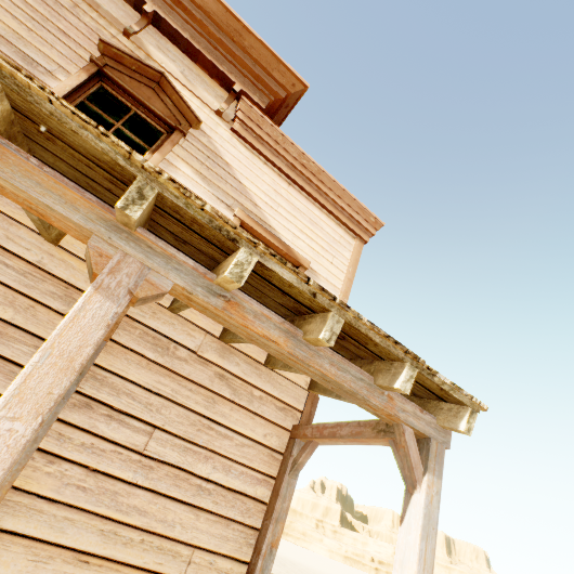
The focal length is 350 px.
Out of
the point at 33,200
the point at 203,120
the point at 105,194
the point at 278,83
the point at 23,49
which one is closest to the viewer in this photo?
the point at 33,200

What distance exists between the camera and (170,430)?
337 centimetres

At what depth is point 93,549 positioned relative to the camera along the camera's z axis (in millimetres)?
2742

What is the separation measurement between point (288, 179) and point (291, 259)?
1406 mm

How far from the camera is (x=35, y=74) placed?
3.95 m

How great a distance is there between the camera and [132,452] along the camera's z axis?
3137 mm

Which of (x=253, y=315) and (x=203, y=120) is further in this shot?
(x=203, y=120)

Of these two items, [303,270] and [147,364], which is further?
[303,270]

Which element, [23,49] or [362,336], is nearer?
[362,336]

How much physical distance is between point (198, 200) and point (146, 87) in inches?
153

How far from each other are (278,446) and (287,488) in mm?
454

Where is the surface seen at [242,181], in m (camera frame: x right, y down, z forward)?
(-0.62, -1.47, 5.03)

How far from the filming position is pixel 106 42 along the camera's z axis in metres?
4.42

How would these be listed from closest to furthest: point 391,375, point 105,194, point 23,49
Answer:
point 105,194
point 391,375
point 23,49

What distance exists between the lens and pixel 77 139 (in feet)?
5.35

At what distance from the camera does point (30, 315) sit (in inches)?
123

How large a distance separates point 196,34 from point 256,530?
6439 mm

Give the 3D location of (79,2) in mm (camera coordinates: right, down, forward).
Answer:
(-2545, -3482, 4593)

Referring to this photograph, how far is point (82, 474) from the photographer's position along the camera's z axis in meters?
2.89

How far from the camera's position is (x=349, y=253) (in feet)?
18.9

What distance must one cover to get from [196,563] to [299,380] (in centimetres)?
213

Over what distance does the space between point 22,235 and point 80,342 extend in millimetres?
2474

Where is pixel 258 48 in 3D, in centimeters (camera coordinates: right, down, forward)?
(-42, -354, 544)
